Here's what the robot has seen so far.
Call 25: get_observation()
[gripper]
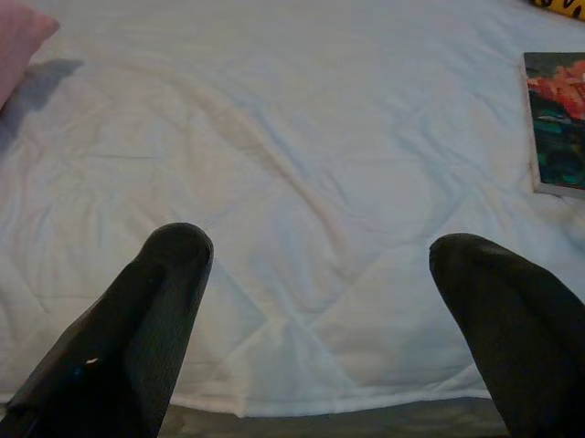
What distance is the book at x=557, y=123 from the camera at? approximately 346 mm
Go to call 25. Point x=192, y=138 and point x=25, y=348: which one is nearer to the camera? point x=25, y=348
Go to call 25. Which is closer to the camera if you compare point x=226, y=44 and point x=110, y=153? point x=110, y=153
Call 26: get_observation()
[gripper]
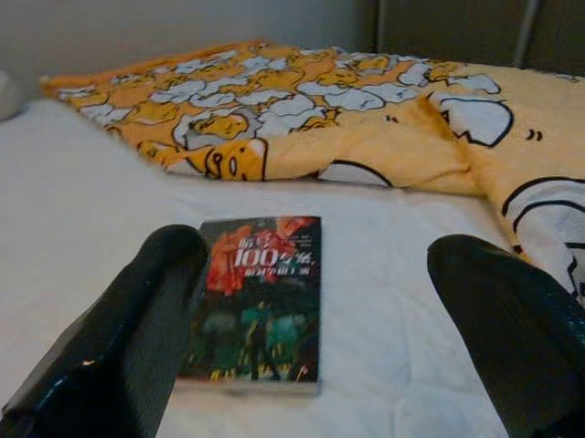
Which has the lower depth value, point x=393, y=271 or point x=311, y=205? point x=393, y=271
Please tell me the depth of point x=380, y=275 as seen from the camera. approximately 357 mm
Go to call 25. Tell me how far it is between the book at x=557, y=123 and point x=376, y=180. approximately 181 mm
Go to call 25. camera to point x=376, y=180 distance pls approximately 337 mm
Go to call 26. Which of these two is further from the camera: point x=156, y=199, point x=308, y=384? point x=156, y=199
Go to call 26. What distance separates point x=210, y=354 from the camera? approximately 288 mm
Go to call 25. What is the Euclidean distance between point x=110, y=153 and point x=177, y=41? approximately 221 mm
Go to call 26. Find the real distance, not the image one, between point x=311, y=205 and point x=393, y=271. approximately 141 mm
